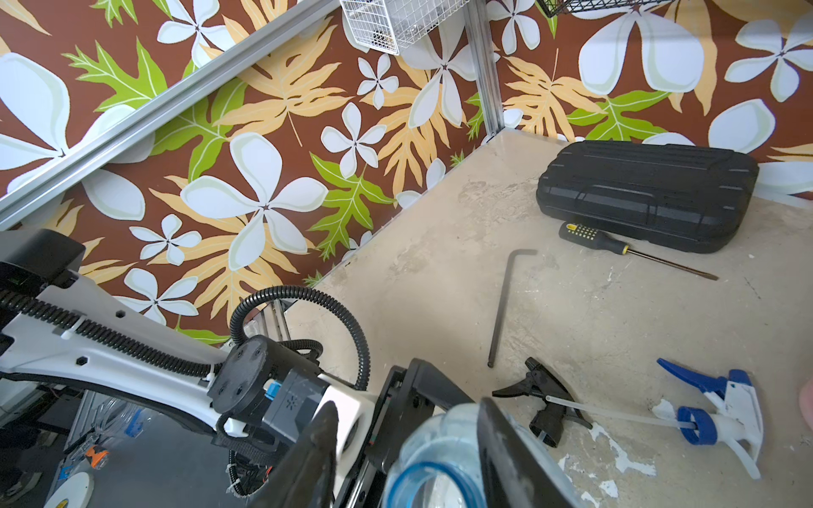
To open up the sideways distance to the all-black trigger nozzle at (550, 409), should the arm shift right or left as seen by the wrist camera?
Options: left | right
left
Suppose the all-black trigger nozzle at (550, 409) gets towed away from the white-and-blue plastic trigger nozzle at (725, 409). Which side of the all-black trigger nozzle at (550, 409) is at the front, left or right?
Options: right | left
left
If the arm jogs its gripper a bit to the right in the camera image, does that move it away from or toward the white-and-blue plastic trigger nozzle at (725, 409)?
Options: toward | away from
toward
